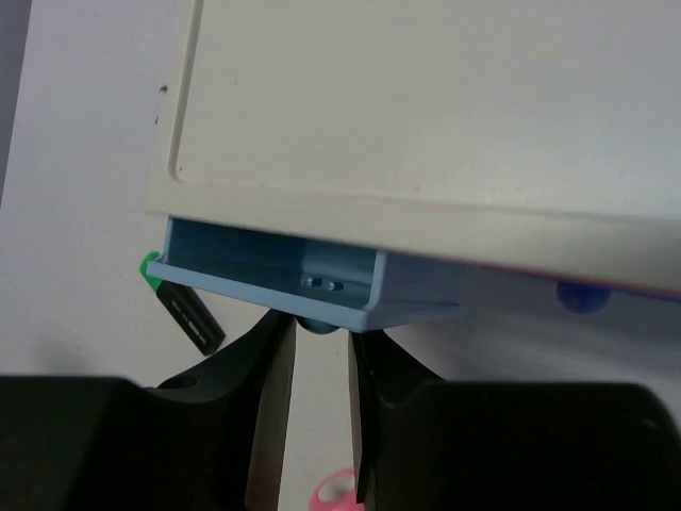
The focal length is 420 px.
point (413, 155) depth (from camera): 7.5 cm.
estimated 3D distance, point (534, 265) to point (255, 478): 6.5 cm.
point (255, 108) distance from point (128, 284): 35.2 cm.
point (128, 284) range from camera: 39.4 cm.
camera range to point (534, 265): 6.5 cm.
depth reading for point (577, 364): 20.0 cm.
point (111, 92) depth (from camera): 43.5 cm.
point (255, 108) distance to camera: 9.8 cm.
